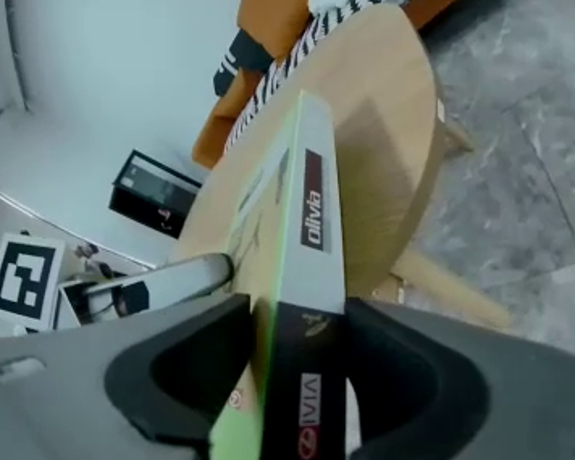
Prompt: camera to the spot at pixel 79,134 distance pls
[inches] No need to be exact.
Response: 91in

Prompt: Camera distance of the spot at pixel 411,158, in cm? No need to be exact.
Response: 13cm

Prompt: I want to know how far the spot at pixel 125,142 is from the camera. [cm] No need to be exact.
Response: 241cm

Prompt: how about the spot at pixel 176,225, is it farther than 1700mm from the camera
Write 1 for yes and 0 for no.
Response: 1

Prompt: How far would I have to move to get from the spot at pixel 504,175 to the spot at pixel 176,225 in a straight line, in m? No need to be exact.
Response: 2.64m

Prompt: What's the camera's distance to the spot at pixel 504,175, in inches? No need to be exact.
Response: 17in

